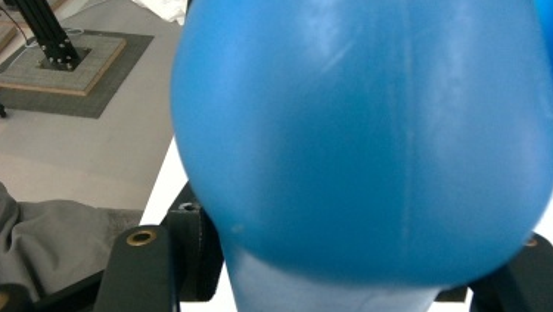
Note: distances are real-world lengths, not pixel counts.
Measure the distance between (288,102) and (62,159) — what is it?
1393 millimetres

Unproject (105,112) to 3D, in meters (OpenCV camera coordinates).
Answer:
(-0.714, -0.181, 1.342)

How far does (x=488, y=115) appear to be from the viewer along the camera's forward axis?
46 mm

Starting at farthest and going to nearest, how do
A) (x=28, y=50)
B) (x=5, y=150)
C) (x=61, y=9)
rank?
(x=61, y=9)
(x=28, y=50)
(x=5, y=150)

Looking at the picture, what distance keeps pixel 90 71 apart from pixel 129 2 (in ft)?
2.371

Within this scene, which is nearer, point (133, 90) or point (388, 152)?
point (388, 152)

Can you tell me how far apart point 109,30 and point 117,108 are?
2.165 feet

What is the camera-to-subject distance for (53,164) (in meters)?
1.177

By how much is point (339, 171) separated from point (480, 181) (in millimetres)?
21

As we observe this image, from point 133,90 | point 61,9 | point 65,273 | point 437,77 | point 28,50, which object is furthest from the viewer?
point 61,9

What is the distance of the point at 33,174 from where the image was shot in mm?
1150

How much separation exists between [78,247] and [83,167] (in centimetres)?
96.4

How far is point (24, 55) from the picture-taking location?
1546 mm

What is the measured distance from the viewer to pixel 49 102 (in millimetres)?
1379

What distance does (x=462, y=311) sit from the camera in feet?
0.769

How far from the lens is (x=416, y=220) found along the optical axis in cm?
4.9

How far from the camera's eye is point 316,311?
0.215 feet

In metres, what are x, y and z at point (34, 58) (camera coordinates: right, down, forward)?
(-1.151, -0.467, 1.534)

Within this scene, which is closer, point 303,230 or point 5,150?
point 303,230

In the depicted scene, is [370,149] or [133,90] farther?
[133,90]

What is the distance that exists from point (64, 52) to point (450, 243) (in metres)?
1.792

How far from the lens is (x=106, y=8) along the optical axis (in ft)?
6.243

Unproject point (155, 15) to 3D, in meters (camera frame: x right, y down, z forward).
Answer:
(-0.694, -0.809, 1.853)
